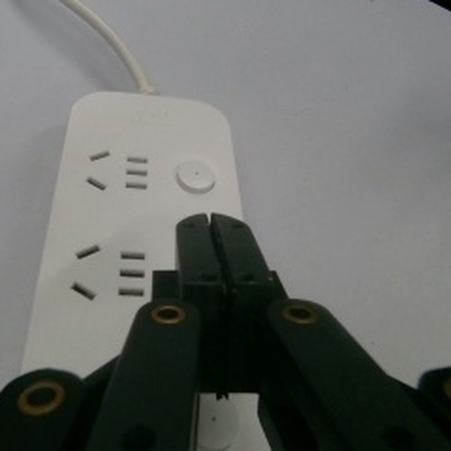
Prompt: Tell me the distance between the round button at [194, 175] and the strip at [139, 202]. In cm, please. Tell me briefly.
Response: approx 2.4cm

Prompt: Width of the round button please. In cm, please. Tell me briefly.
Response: 1.4cm wide.

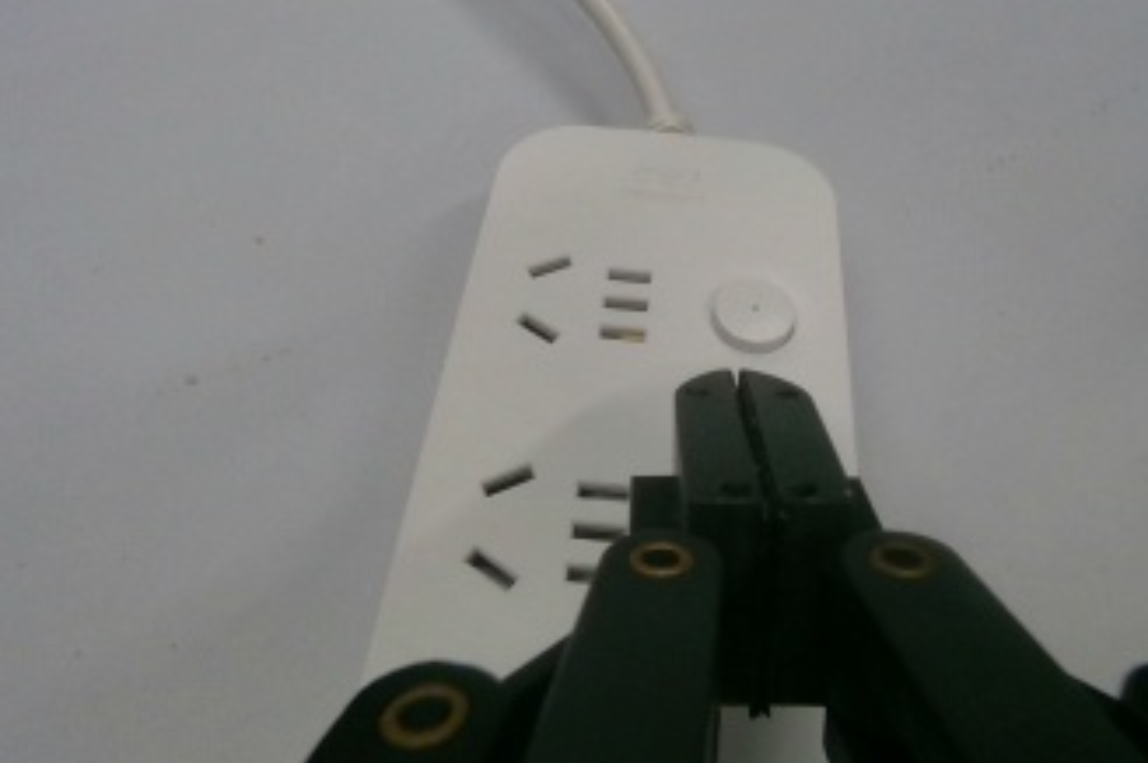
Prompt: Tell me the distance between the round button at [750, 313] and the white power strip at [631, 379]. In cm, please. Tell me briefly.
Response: approx 2.4cm

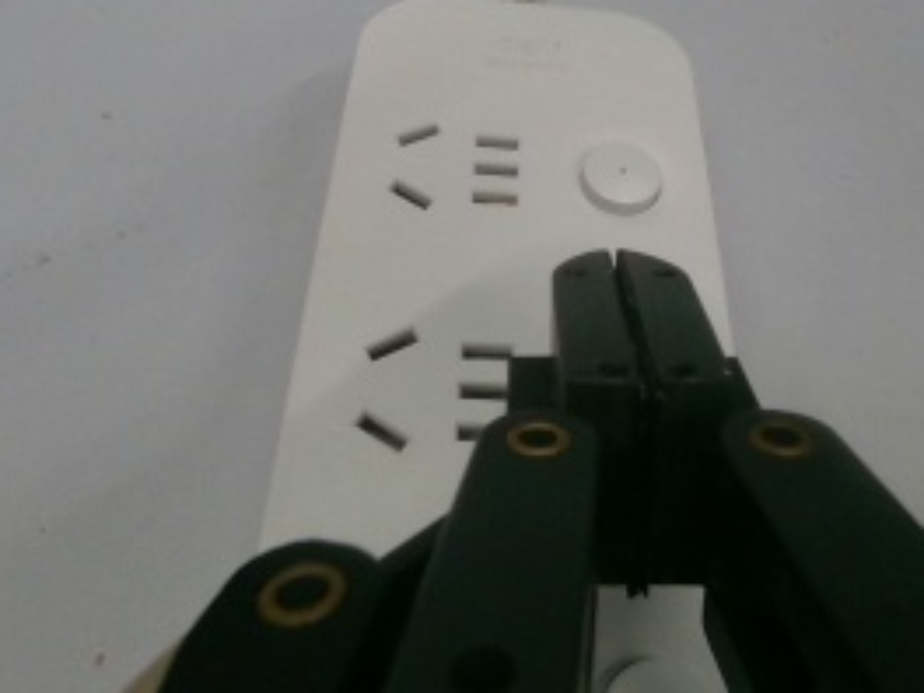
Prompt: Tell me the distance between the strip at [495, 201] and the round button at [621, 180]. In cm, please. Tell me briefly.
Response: approx 2.2cm

